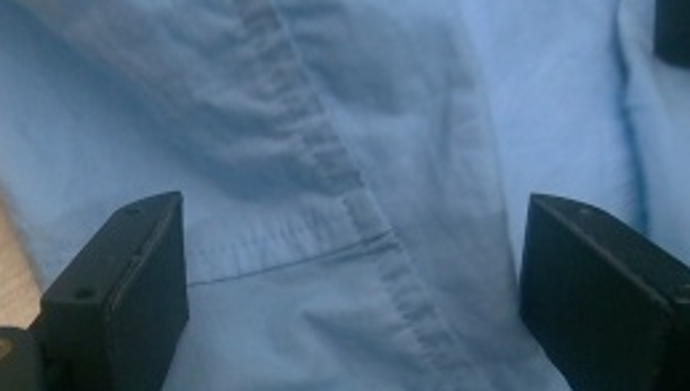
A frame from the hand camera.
Depth of the spot at pixel column 118, row 118 from the viewer in m? Digits only.
Answer: 0.096
Depth of the spot at pixel column 217, row 91 from the viewer in m? Digits only.
Answer: 0.094
Depth of the spot at pixel column 499, row 214 from the viewer in m? Digits only.
Answer: 0.097
Depth of the spot at pixel column 630, row 91 from the viewer in m? Digits only.
Answer: 0.141
Depth of the spot at pixel column 395, row 381 from the viewer in m? Digits only.
Answer: 0.092
Depth of the spot at pixel column 123, row 35 from the viewer in m? Digits only.
Answer: 0.091
How far from the camera would you say the spot at pixel column 574, row 184 is in m? Digits only.
Answer: 0.127
Give the 3D distance separating the spot at pixel column 574, row 184 and the spot at pixel column 630, row 91. [m] Digits only.
Answer: 0.032
